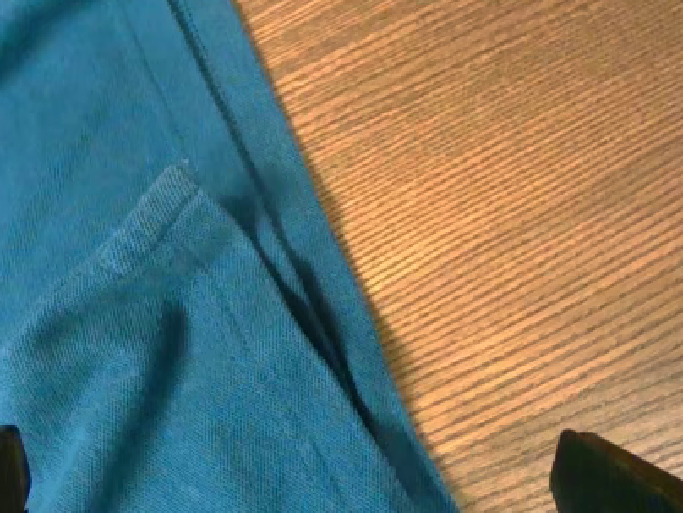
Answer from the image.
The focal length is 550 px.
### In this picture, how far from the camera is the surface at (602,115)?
Roughly 17 centimeters

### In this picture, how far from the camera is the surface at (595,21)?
Roughly 18 centimeters

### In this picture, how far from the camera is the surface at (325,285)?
Roughly 17 centimeters

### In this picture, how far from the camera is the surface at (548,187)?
Roughly 17 centimeters

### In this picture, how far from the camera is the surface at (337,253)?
Roughly 18 centimeters

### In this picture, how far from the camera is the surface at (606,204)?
Roughly 17 centimeters

